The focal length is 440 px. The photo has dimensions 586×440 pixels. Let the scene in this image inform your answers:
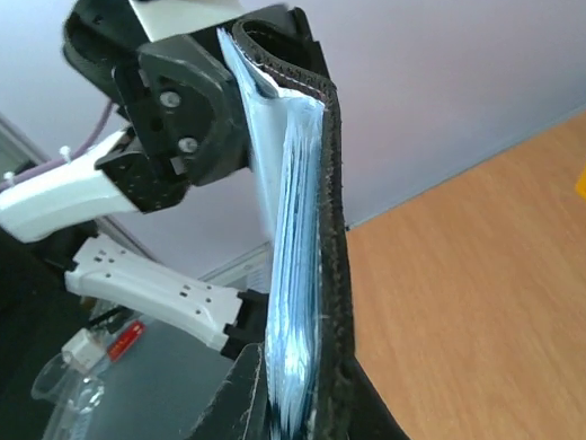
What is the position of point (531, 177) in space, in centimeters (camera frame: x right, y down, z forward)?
(34.2, -6.1, 63.1)

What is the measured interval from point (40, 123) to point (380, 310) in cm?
60.2

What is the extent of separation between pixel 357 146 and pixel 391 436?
2.357 ft

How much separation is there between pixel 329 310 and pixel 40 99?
0.759 meters

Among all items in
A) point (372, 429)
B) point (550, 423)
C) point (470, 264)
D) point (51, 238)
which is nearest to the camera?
point (372, 429)

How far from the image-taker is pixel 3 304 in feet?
12.883

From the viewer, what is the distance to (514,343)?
0.485 m

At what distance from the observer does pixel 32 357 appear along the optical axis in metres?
3.060

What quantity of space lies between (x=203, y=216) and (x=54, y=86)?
320mm

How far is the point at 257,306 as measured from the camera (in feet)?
1.736

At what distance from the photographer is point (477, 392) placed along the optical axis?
47.1cm

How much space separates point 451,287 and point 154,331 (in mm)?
585

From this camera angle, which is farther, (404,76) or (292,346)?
(404,76)

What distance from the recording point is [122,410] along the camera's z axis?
0.768 m

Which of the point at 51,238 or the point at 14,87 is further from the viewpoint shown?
the point at 14,87

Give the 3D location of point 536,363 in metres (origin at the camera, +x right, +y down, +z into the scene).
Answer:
(0.252, 0.148, 0.457)

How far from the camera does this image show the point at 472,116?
73.2 centimetres

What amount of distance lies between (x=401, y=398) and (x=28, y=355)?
3349mm

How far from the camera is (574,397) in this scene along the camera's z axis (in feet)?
1.374

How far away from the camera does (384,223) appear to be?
2.412 feet

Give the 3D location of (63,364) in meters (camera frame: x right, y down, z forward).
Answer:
(-0.425, 0.268, 0.821)

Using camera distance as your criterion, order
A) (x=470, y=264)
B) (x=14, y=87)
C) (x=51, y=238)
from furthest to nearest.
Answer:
1. (x=14, y=87)
2. (x=470, y=264)
3. (x=51, y=238)

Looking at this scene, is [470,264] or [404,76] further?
[404,76]
